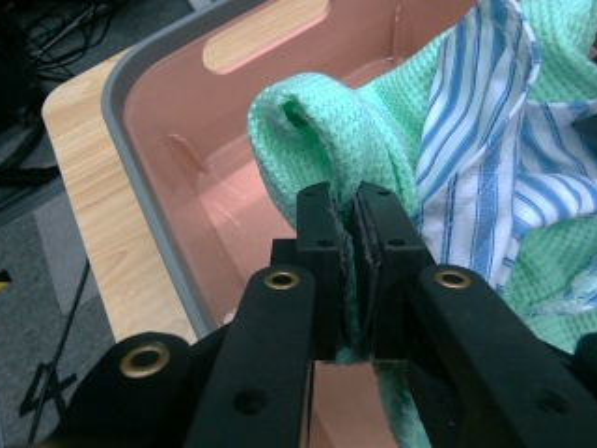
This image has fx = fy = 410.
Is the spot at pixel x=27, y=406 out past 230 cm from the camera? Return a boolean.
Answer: false
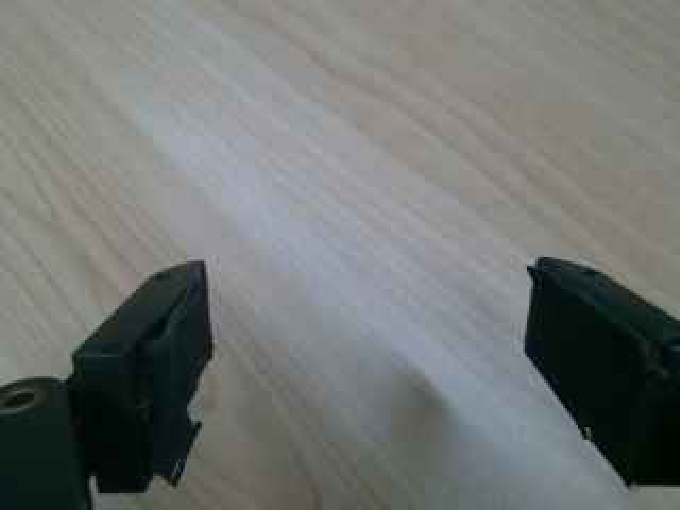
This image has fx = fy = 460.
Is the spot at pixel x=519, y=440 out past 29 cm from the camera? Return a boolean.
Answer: false
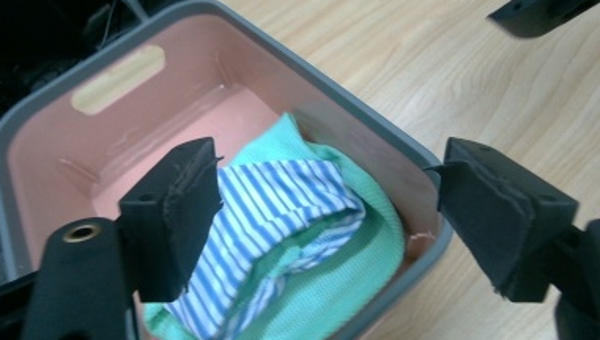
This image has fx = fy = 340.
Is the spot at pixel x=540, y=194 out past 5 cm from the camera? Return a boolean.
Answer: true
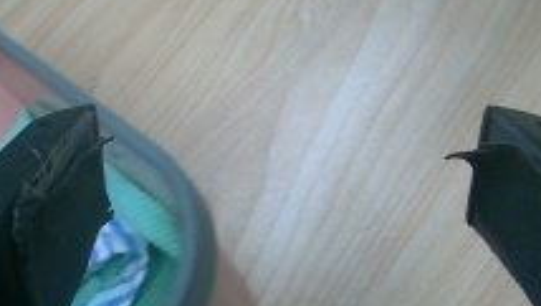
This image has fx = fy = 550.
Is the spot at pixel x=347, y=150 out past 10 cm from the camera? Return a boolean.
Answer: true
